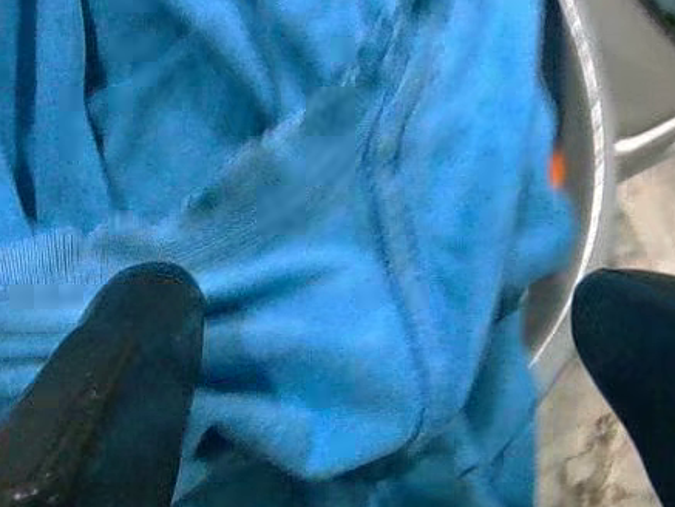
Any crumpled blue cotton shirt in view?
Answer: Yes.
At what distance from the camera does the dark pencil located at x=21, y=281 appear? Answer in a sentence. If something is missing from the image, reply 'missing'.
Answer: missing
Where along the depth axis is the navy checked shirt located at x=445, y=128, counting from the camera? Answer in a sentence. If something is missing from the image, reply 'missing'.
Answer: missing
